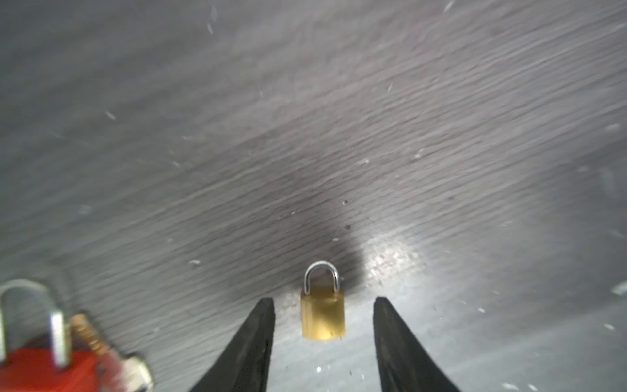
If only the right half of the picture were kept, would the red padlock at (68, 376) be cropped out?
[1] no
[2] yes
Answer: [2] yes
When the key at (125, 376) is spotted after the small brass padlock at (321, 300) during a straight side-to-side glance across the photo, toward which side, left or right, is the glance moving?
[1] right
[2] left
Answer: [2] left
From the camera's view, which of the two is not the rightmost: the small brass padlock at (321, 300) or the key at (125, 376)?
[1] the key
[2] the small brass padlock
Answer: [1] the key
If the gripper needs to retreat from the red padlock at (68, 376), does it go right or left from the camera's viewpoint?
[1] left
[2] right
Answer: [2] right
